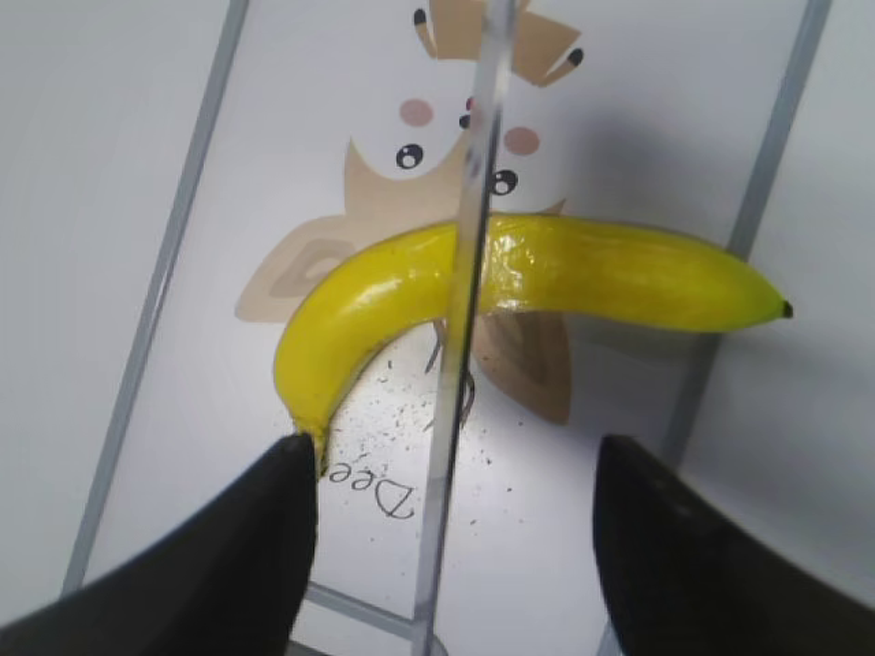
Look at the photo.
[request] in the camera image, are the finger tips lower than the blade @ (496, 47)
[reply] yes
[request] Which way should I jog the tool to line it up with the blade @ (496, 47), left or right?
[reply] right
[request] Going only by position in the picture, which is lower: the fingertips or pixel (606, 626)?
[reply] pixel (606, 626)
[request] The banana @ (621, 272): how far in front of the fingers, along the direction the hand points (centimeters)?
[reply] 11.3cm
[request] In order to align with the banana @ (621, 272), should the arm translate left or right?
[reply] right
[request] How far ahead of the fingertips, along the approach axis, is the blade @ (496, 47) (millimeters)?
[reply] 174mm
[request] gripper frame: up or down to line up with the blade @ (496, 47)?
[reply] up
